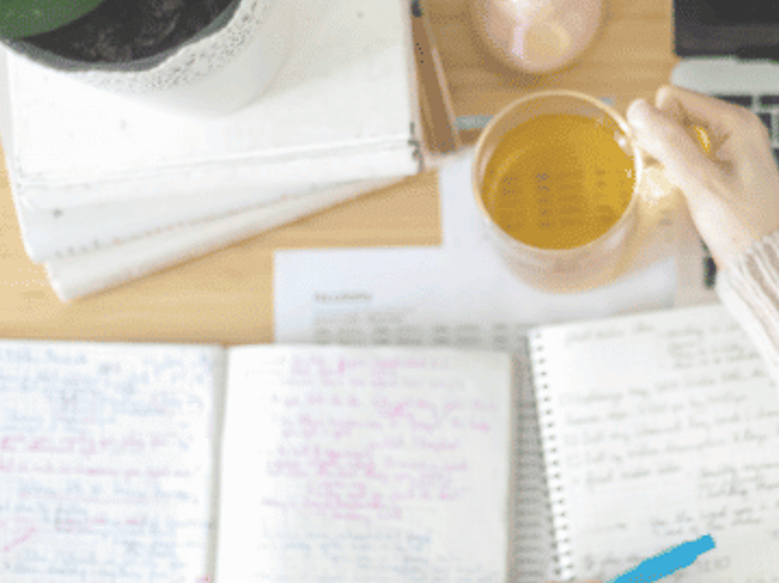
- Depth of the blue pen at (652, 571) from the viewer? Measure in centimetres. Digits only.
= 58.6
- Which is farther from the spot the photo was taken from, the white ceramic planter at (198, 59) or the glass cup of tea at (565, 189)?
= glass cup of tea
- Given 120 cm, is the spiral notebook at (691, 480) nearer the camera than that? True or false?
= True.
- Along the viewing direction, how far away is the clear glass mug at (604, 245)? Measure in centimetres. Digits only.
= 57.4
